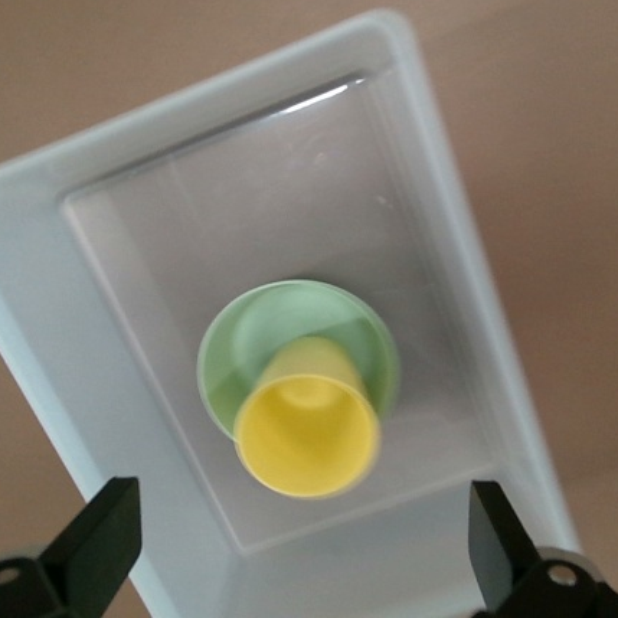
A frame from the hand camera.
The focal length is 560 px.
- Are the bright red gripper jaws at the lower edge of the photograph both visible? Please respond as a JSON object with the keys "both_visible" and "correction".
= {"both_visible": true, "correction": "The gripper jaws are black, not bright red."}
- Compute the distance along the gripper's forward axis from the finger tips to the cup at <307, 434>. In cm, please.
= 18.0
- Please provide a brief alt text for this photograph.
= Yellow cup and green bowl in a translucent bin
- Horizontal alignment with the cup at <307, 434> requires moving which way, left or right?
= left
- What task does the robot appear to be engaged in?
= The gripper appears to be handling tableware, with a cup and a bowl placed together in a plastic bin.
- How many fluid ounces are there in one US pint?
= One US pint contains 16 US fluid ounces.
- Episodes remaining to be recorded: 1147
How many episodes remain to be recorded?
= 1147 episodes
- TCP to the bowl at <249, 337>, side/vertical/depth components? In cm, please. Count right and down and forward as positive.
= -5.4, -0.2, 22.0
